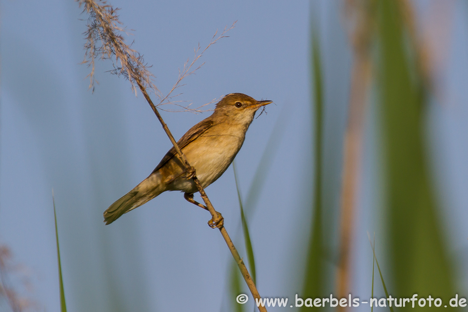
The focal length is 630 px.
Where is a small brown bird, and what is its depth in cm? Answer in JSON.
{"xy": [198, 152], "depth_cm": 38.3}
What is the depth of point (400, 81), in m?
0.190
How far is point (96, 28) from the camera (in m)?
0.255
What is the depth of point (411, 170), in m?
0.187
